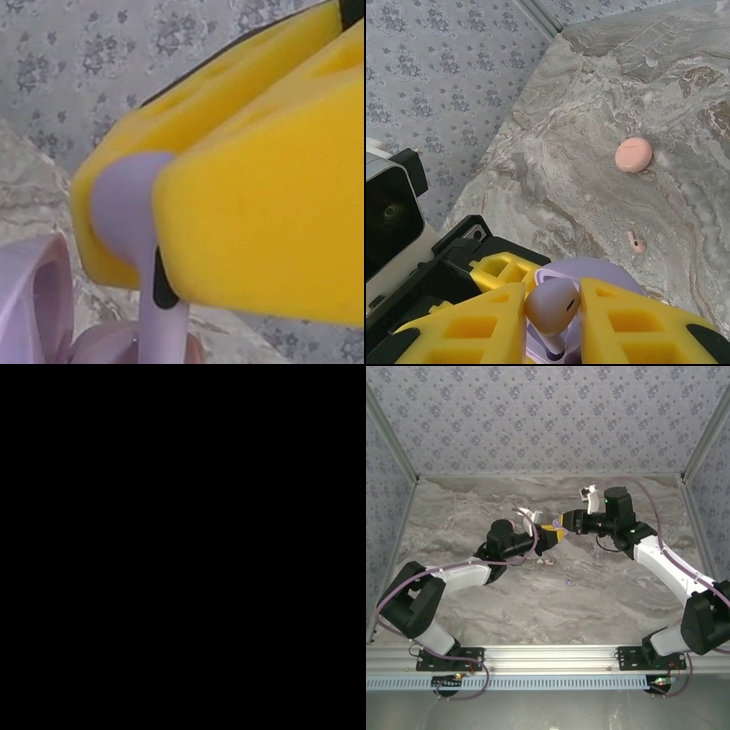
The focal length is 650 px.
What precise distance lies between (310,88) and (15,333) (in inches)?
1.74

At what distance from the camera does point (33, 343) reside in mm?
81

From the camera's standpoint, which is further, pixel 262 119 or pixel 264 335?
pixel 264 335

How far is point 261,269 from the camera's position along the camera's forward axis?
0.07 metres

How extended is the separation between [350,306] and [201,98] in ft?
0.14

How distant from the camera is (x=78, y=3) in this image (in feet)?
2.33

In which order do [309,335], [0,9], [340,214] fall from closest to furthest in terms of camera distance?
[340,214] → [309,335] → [0,9]

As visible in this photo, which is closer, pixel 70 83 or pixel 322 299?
pixel 322 299

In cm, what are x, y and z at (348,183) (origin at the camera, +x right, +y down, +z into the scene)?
(1.6, 0.0, 6.7)

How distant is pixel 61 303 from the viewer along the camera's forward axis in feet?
0.32

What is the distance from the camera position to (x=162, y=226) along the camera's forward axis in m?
0.07

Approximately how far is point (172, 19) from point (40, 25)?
155mm

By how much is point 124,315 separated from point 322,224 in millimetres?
461

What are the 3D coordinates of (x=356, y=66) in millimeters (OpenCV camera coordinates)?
(18, -12, 72)

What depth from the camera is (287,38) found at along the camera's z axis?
112 millimetres

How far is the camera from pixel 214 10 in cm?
66.8

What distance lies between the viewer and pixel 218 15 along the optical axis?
0.67 m

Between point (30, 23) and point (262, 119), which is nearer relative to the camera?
point (262, 119)

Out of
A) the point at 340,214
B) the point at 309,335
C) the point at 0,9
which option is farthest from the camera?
the point at 0,9

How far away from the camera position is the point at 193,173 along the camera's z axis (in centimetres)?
6.9

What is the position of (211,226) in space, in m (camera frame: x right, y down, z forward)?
(0.003, 0.005, 0.069)

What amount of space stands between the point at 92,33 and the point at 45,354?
2.155 ft

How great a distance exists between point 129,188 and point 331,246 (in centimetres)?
2.4
